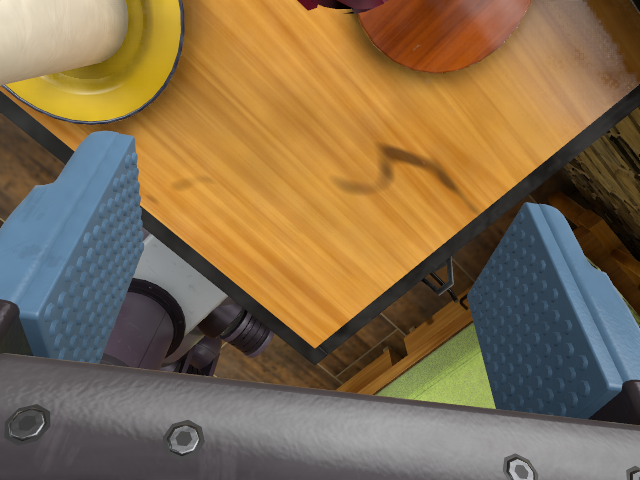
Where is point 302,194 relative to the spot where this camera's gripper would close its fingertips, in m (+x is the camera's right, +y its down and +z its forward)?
(-0.020, -0.045, 0.399)

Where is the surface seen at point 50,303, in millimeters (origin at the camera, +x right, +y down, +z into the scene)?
(-43, 10, 79)

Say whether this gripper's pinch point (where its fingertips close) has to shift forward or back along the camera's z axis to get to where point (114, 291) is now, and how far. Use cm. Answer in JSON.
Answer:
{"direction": "back", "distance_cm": 1.8}

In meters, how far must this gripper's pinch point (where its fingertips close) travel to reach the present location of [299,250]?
0.427

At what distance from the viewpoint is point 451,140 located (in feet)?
1.663

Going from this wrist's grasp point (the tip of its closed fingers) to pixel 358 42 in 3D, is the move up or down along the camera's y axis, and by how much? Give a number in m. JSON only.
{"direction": "up", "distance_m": 0.183}

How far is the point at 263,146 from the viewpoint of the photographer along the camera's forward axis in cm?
50.8

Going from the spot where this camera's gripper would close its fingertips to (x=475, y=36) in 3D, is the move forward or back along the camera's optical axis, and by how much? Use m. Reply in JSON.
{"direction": "forward", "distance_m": 0.320}

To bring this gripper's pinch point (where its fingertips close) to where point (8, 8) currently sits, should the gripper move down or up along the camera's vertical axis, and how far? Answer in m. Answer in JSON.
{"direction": "up", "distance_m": 0.125}

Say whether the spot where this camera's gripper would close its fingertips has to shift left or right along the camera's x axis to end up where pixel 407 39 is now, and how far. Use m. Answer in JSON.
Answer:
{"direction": "right", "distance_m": 0.079}

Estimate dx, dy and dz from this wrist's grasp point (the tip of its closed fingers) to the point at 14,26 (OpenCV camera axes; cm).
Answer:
(-17.5, -11.8, 14.9)

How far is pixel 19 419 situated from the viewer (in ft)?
0.187

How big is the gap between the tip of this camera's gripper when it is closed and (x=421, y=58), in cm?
37.8

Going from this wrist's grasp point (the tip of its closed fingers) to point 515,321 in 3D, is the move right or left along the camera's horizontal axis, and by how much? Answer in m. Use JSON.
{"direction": "right", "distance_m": 0.046}

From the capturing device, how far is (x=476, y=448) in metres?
0.066

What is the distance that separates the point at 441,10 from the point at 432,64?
0.046 meters

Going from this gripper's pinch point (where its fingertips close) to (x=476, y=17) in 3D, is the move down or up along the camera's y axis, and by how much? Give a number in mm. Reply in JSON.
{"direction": "up", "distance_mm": 197}

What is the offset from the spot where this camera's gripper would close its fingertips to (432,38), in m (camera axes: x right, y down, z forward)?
(0.102, -0.181, 0.320)

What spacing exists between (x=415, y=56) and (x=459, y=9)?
0.176 feet

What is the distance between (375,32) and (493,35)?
10.8 centimetres
